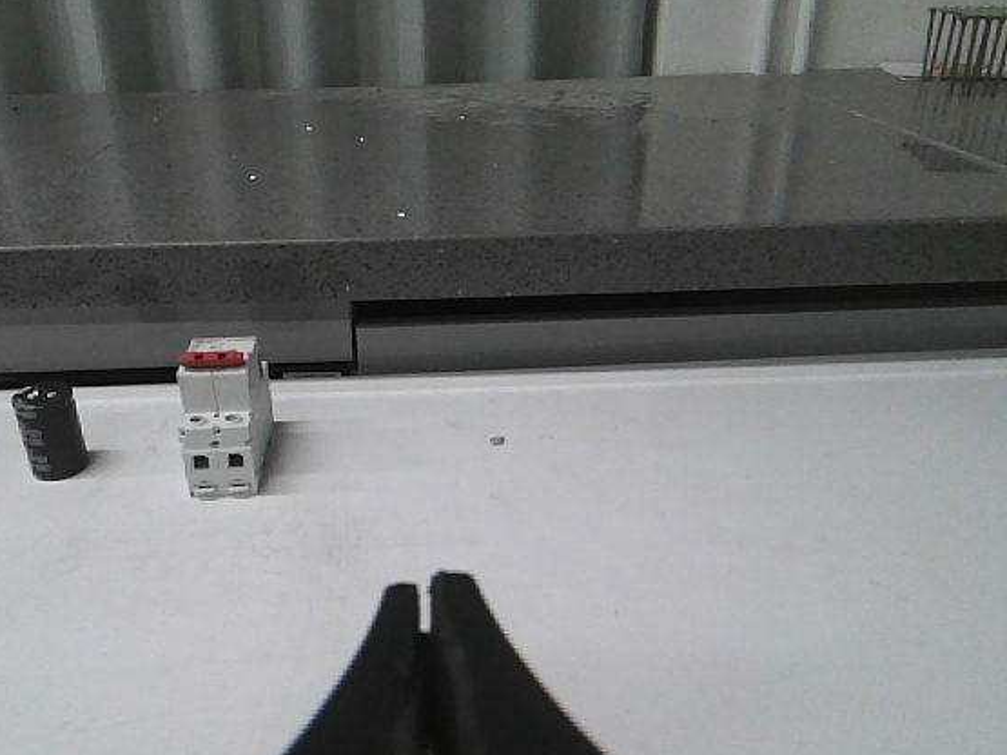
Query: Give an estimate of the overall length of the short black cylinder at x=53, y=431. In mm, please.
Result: 53mm end to end.
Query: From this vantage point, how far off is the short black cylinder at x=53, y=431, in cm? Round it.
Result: Looks like 47cm.
